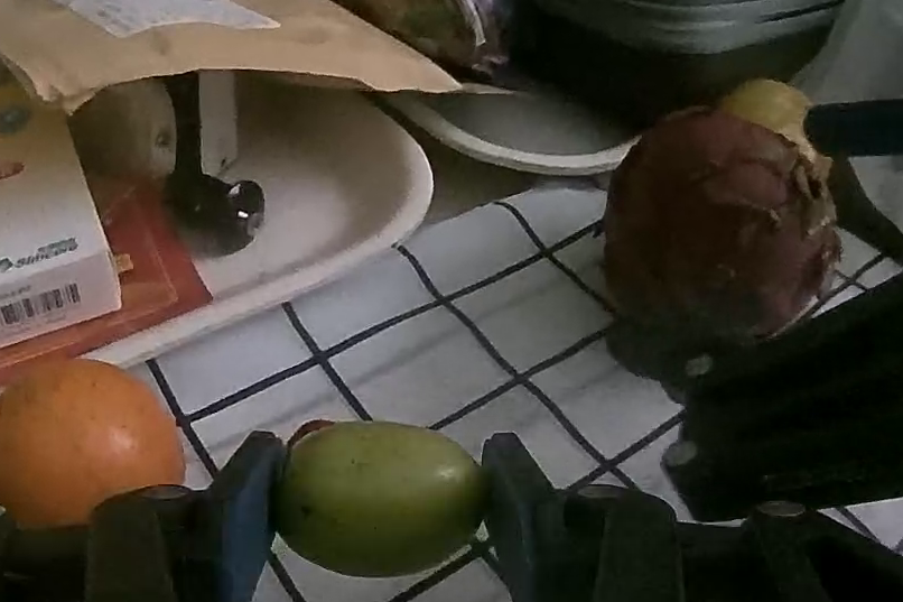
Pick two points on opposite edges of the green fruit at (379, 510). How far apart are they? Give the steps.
True span ≈ 2.7 cm
Opposite edges: (378, 578), (382, 421)
Span in the image = √((382 - 378)² + (578 - 421)²) = 157 px
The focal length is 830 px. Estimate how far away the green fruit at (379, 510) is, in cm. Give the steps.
Depth = focal length × true span / span in the image = 830 × 2.7 / 157 = 14.3 cm
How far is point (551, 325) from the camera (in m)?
0.27
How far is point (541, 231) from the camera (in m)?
0.30
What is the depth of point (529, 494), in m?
0.12
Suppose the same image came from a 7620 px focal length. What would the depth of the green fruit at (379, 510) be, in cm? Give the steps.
Depth = focal length × true span / span in the image = 7620 × 2.7 / 157 = 131.0 cm
